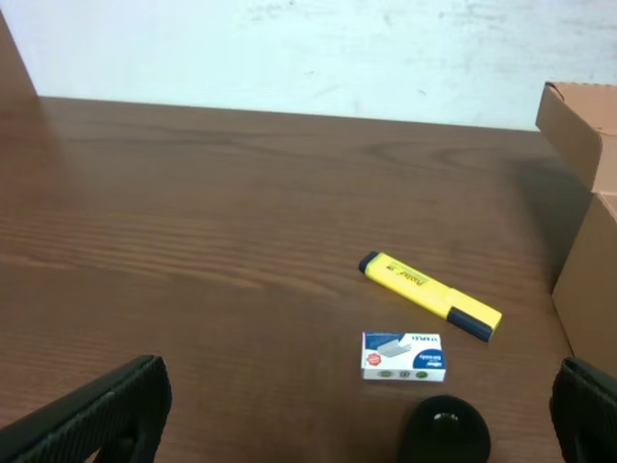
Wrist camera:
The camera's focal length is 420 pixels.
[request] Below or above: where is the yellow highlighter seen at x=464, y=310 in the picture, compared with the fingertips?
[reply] The yellow highlighter seen at x=464, y=310 appears above the fingertips in the picture.
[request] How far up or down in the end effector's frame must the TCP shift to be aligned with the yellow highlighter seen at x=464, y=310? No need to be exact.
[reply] Shift 4in down.
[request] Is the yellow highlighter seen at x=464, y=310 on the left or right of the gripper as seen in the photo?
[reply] Easy: right.
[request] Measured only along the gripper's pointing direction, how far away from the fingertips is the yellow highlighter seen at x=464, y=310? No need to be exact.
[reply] 7in from the fingertips.
